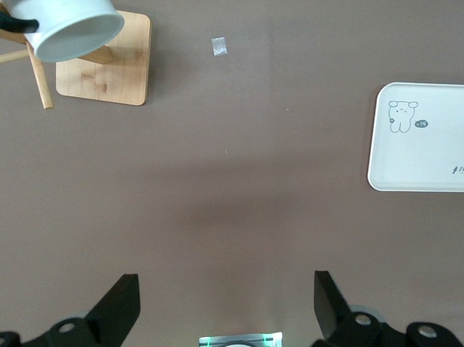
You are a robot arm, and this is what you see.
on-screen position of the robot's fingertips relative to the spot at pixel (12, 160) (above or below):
below
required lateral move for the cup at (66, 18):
left
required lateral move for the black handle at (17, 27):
left
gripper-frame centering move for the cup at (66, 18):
left: 15 centimetres / up: 19 centimetres
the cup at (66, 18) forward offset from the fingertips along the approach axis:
11 centimetres
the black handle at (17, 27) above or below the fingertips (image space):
above
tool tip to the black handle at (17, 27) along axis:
11 centimetres
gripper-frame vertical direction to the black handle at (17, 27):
up
